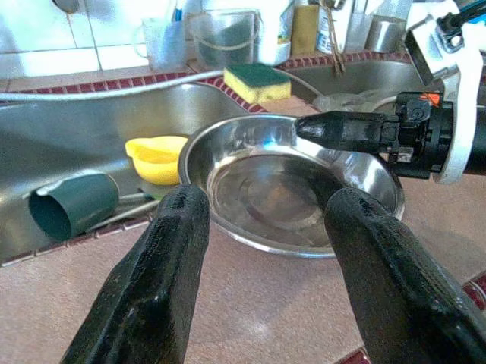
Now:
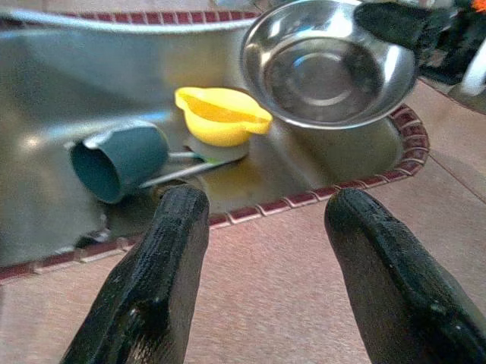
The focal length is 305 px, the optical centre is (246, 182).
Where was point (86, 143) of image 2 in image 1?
[38, 192]
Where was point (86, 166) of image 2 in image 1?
[42, 212]
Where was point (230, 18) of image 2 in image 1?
[165, 79]
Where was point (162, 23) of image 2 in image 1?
[107, 89]
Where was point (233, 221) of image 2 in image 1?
[129, 227]
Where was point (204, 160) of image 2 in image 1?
[154, 198]
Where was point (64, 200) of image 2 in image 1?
[25, 246]
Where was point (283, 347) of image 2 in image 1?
hidden
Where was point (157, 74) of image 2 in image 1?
[108, 131]
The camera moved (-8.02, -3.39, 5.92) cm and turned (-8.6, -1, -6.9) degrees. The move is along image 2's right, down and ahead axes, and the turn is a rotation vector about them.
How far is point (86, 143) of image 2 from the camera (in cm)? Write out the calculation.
Match in image 1: (38, 192)
Lens distortion: small
Without the rotation = (38, 192) rotated by (8.6, 1, 6.9) degrees = (46, 121)
Parallax in x = 46 - 86 = -40 px
Pixels from centre = 46 - 246 = -200 px
Depth = (focal length * move right - pixels from centre * move ahead) / parallax = (305 * (-8.02) - (-200) * 5.92) / (-40) = (-2446.1 - (-1184)) / (-40) = -1262.1 / (-40) = 31.6 cm
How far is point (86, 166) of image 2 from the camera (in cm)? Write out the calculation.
Match in image 1: (42, 212)
Lens distortion: small
Without the rotation = (42, 212) rotated by (8.6, 1, 6.9) degrees = (50, 142)
Parallax in x = 50 - 86 = -36 px
Pixels from centre = 50 - 246 = -196 px
Depth = (focal length * move right - pixels from centre * move ahead) / parallax = (305 * (-8.02) - (-196) * 5.92) / (-36) = (-2446.1 - (-1160.32)) / (-36) = -1285.78 / (-36) = 35.7 cm
